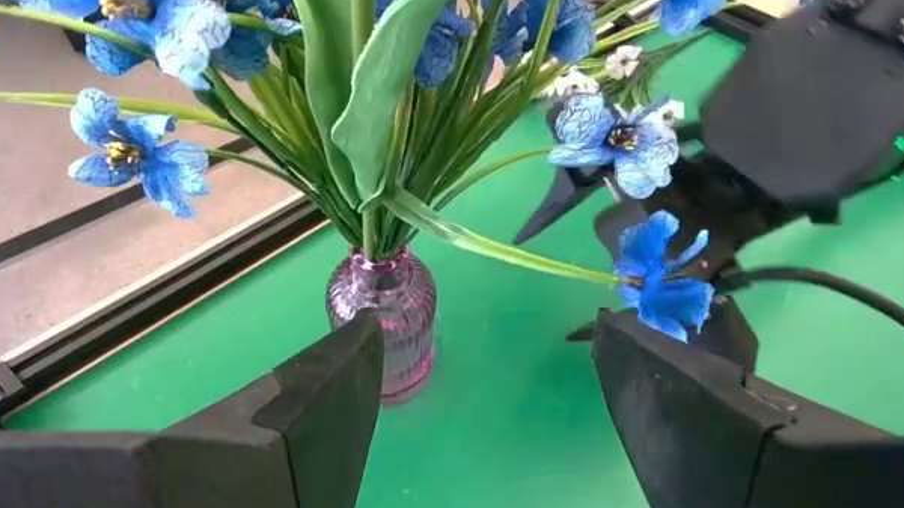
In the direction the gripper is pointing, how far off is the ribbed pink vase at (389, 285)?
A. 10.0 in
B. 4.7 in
B
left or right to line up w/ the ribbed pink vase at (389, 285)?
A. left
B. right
A
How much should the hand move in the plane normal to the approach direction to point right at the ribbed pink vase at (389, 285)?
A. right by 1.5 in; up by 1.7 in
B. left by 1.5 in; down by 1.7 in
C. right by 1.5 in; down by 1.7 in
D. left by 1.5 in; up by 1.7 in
B
